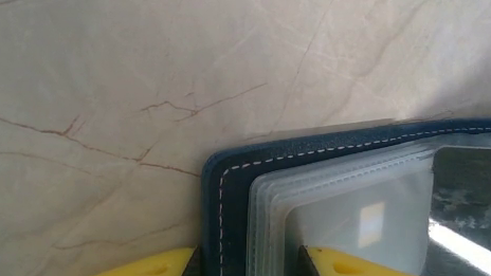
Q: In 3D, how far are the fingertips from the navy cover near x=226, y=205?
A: 1.8 centimetres away.
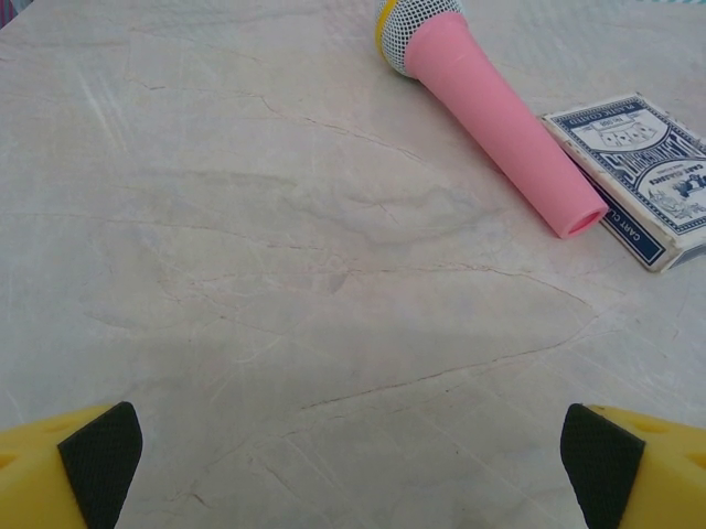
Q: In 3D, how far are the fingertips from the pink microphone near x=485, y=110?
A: 17.0 centimetres away.
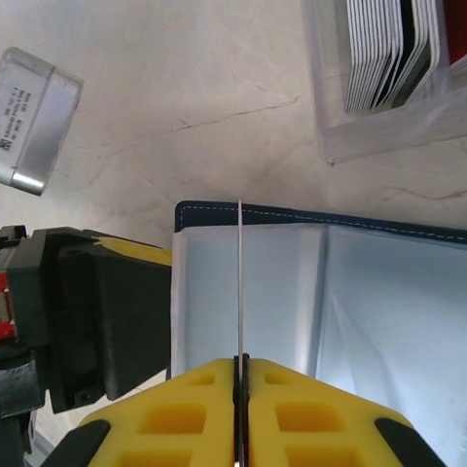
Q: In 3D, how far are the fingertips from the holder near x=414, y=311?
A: 8.3 centimetres away.
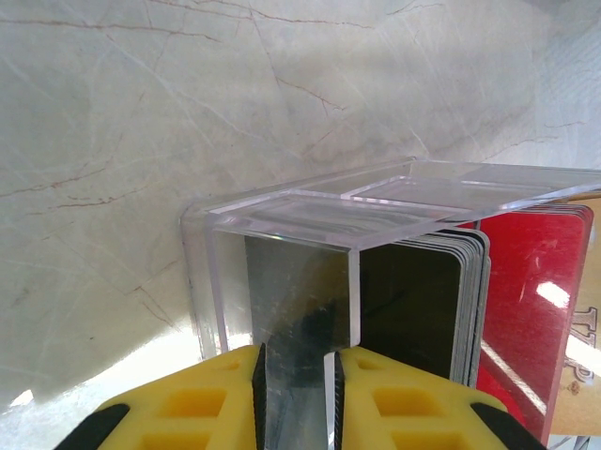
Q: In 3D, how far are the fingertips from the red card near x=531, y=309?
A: 6.4 centimetres away.
